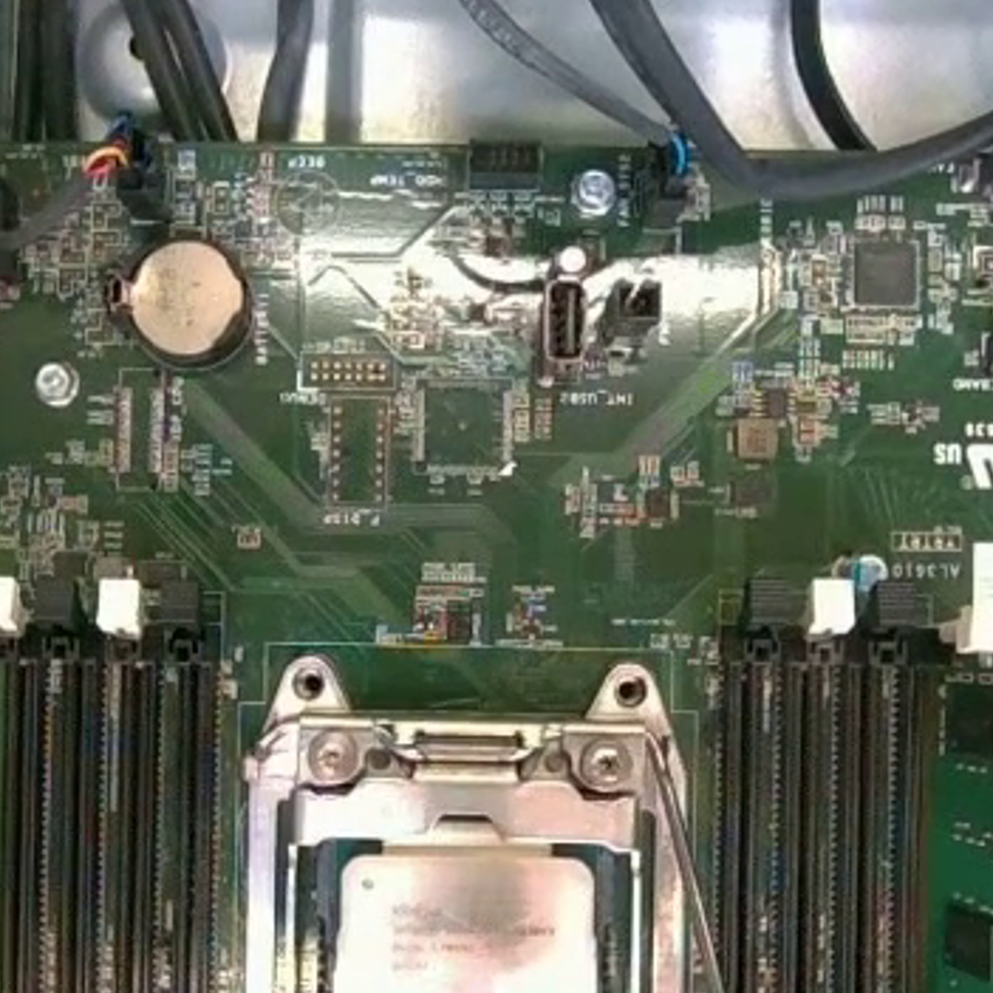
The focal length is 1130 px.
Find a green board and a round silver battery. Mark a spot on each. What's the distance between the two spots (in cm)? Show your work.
Green board: pixel (372, 507), depth ≈ 19.8 cm
Round silver battery: pixel (190, 298), depth ≈ 19.3 cm
Offset across the image ≈ 4.7 cm
Depth offset = 19.8 - 19.3 = 0.5 cm
Straight-line distance = √(offset across the image² + depth offset²) = √(4.7² + 0.5²) = 4.7 cm
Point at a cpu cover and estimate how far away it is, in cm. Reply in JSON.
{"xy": [468, 768], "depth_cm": 19.1}
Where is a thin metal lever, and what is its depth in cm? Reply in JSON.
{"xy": [705, 932], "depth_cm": 19.2}
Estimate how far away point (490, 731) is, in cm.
19.1
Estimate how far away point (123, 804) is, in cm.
19.5
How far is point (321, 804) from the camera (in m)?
0.190
